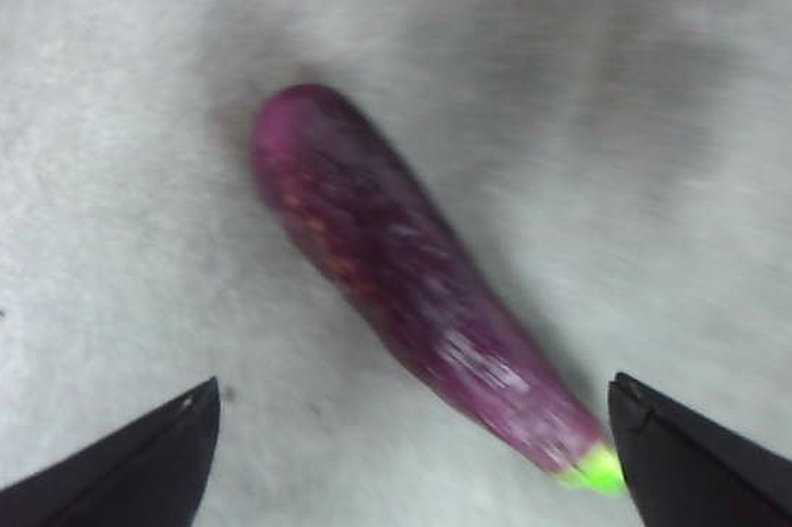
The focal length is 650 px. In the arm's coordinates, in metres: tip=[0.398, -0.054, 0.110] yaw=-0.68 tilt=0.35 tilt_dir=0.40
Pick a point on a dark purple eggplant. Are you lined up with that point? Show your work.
Dark purple eggplant: at (346, 198)
Going straight down, the gripper lands at: (377, 340)
Error right in the picture ≈ -0.010 m
Error up in the picture ≈ 0.043 m
Picture right, in the arm's axes = (cos(yaw), sin(yaw)) = (cos(-0.68), sin(-0.68)) = (0.778, -0.629)
Picture up, in the arm's axes = (-sin(yaw), cos(yaw)) = (0.629, 0.778)
Move = error right × picture right + error up × picture up = -0.010 × (0.778, -0.629) + 0.043 × (0.629, 0.778) = (0.019, 0.040) m
Target = tip + move = (0.398, -0.054) + (0.019, 0.040) = (0.417, -0.014) m
Length of the move = √(0.019² + 0.040²) = 0.044 m
Lined up (within 0.02 m)? 0.044 ≥ 0.02, so no
